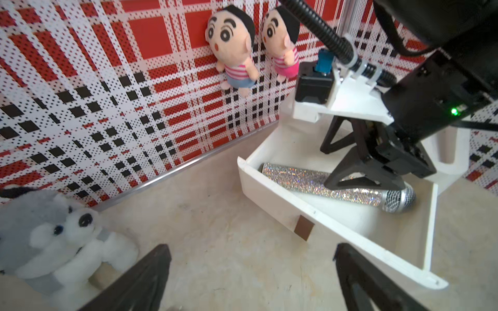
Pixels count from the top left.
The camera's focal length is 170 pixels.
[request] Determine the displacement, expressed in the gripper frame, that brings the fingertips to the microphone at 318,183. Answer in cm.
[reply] 10.8cm to the right, 8.1cm down and 17.1cm forward
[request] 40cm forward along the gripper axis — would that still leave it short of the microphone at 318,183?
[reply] no
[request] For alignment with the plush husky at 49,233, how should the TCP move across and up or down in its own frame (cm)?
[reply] 29.0cm to the left and 12.0cm down
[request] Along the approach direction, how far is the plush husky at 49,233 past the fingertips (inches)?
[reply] 4.4in
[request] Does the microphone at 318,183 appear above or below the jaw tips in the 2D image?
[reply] above
